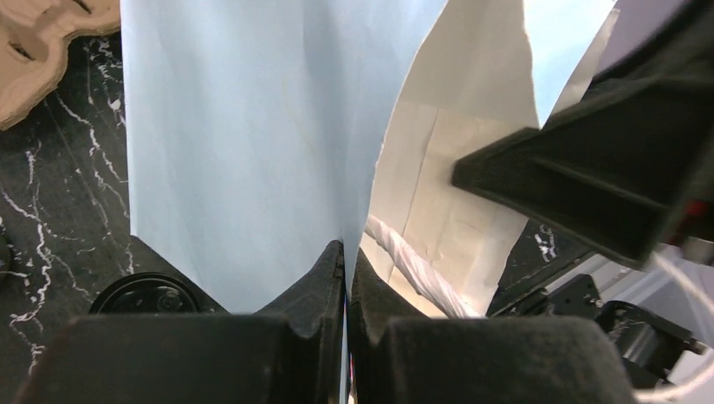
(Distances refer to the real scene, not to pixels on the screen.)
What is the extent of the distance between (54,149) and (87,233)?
0.077 meters

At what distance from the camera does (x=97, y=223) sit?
0.317 metres

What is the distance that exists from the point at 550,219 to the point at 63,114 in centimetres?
37.9

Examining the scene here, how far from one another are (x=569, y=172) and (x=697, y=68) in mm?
47

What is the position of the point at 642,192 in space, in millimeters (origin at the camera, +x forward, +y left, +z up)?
(132, -100, 3)

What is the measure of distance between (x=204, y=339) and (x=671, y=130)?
15.2 centimetres

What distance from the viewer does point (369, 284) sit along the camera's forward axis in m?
0.098

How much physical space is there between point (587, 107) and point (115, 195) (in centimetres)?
35.1

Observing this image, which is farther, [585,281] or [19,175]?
[585,281]

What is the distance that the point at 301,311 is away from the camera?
8.0 centimetres

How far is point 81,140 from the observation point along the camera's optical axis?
0.319 m

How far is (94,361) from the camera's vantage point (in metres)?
0.030

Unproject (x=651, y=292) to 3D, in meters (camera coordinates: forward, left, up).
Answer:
(0.509, -0.401, -0.124)

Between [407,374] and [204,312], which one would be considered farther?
[204,312]

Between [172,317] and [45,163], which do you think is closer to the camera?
[172,317]

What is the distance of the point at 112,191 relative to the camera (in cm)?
32.3

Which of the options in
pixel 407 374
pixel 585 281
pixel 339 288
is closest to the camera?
pixel 407 374

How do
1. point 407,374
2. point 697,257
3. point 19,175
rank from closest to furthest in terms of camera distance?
point 407,374
point 697,257
point 19,175

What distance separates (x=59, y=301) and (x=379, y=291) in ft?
1.097

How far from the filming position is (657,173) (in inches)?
5.03

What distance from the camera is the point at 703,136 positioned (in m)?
0.118

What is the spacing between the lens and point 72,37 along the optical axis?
28.5 cm

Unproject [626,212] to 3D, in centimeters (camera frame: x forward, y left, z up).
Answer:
(13.6, -9.8, -0.4)
